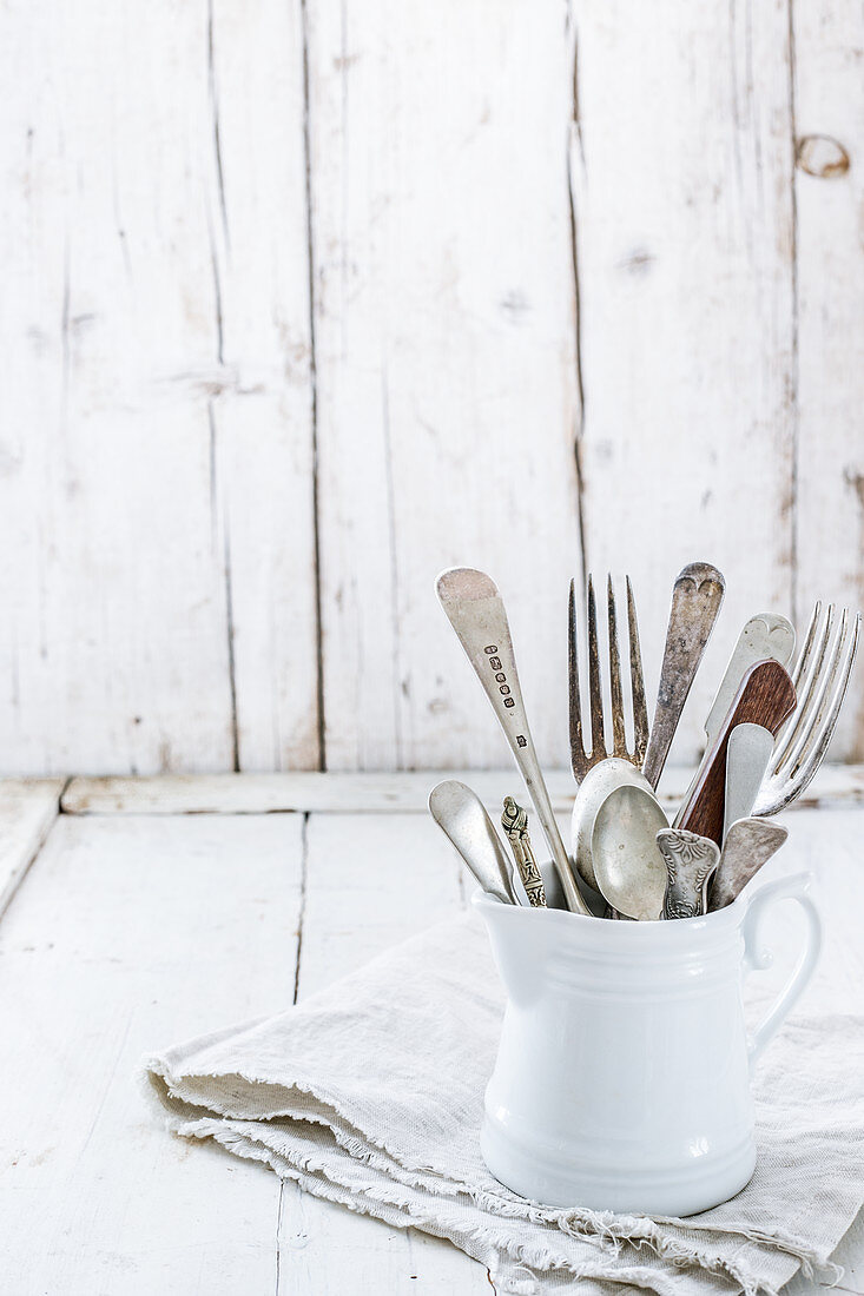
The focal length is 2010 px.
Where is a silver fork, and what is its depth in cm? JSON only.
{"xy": [811, 709], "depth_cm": 74.2}
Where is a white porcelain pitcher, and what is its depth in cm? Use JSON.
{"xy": [630, 1052], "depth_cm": 67.9}
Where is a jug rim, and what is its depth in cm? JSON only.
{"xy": [621, 927], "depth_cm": 67.0}
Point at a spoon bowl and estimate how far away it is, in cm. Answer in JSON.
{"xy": [631, 852], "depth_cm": 67.5}
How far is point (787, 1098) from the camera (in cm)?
77.9
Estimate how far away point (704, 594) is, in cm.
73.0
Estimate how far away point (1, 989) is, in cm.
93.6
